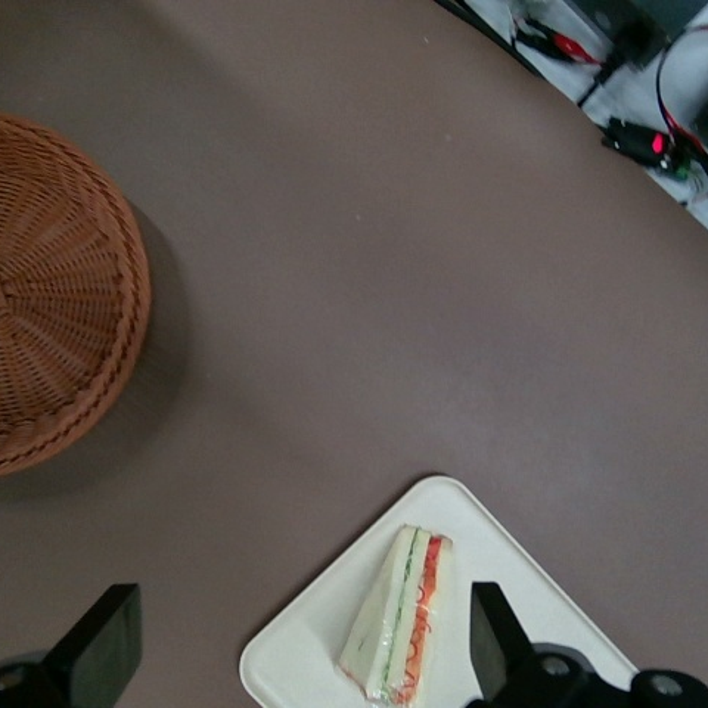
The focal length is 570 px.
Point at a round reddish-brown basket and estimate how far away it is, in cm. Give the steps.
Position in the image: (30, 273)
Opposite edges: (30, 123), (30, 463)
Size in pixels = 463 - 123 = 340 px
True size ≈ 26.7 cm
Distance from the camera = focal length × true size / size in pixels = 570 × 26.7 / 340 = 44.8 cm
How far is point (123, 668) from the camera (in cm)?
13.1
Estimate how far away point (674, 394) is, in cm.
53.2
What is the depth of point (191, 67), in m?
0.51
